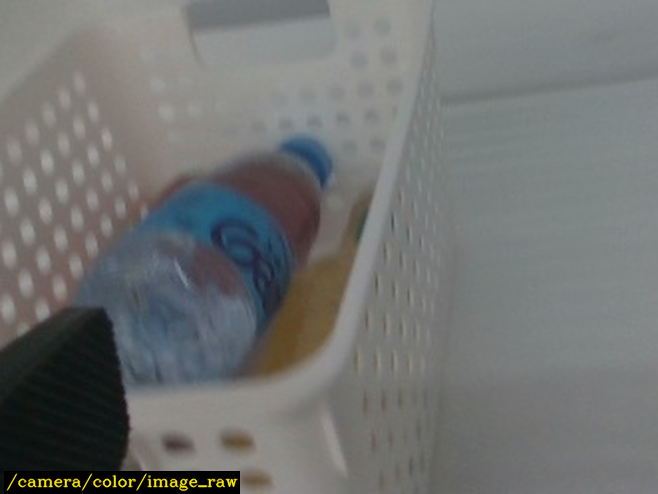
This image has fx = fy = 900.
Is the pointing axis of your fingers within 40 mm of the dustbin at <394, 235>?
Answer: No.
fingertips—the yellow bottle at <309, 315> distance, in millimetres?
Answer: Close to 231 mm.
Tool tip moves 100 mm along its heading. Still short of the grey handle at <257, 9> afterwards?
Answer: Yes.
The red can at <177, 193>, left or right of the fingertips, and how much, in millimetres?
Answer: About 106 mm left.
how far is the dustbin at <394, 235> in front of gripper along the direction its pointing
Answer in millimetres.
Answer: 140 mm ahead.
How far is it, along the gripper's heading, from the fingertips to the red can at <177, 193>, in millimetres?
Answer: Something like 225 mm.
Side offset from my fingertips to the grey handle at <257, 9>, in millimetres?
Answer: 90 mm left, roughly.
